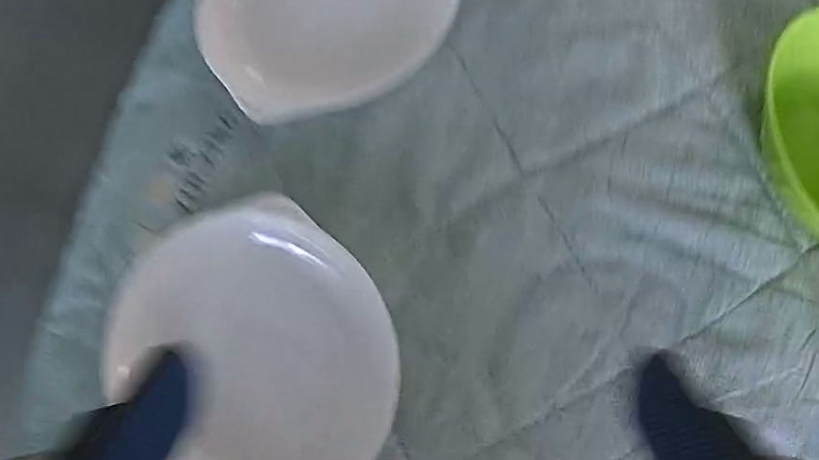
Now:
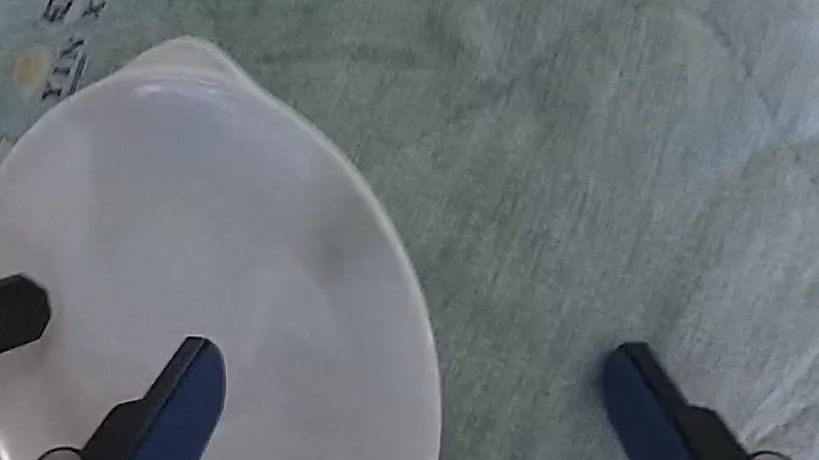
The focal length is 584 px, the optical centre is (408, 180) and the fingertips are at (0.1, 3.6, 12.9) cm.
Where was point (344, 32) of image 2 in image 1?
[356, 195]
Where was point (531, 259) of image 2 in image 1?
[443, 312]
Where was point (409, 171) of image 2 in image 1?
[386, 269]
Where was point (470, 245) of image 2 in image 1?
[413, 306]
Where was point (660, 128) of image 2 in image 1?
[509, 253]
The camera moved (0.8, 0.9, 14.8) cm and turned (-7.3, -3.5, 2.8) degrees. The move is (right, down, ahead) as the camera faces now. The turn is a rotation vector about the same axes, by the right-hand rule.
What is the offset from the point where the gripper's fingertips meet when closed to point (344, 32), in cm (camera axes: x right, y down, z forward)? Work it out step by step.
Match in image 1: (356, 195)
Lens distortion: small
With the camera's turn undone = (356, 195) rotated by (7.3, 3.5, -2.8) degrees = (391, 122)
Disparity in y = 122 − 32 = 90 px
Pixels from centre = 122 − 180 = -58 px
Depth = (focal length × move down − pixels from centre × move ahead) ÷ disparity = (584 × 0.9 − (-58) × 14.8) ÷ 90 = (525.6 − (-858.4)) ÷ 90 = 1384 ÷ 90 = 15.4 cm
Right of the camera = (x − centre x) × depth ÷ focal length = (344 − 408) × 15.4 ÷ 584 = -1.7 cm
Down from the camera = (y − centre y) × depth ÷ focal length = (32 − 180) × 15.4 ÷ 584 = -3.9 cm
From the fingertips = (right, down, depth) − fingertips = (-1.7, -3.9, 15.4) − (0.1, 3.6, 12.9) = (-1.8, -7.5, 2.5) cm
Would the fingertips close on that exact spot? no
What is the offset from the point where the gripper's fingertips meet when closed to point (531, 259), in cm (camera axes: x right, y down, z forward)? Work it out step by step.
Match in image 1: (443, 312)
Lens distortion: small
With the camera's turn undone = (443, 312) rotated by (7.3, 3.5, -2.8) degrees = (482, 233)
Disparity in x = 482 − 531 = -49 px
Pixels from centre = 482 − 408 = 74 px
Depth = (focal length × move right − pixels from centre × move ahead) ÷ disparity = (584 × 0.8 − 74 × 14.8) ÷ (-49) = (467.2 − 1095.2) ÷ (-49) = -628 ÷ (-49) = 12.8 cm
Right of the camera = (x − centre x) × depth ÷ focal length = (531 − 408) × 12.8 ÷ 584 = 2.7 cm
Down from the camera = (y − centre y) × depth ÷ focal length = (259 − 180) × 12.8 ÷ 584 = 1.7 cm
From the fingertips = (right, down, depth) − fingertips = (2.7, 1.7, 12.8) − (0.1, 3.6, 12.9) = (2.6, -1.9, -0.1) cm
Would the fingertips close on that exact spot? no
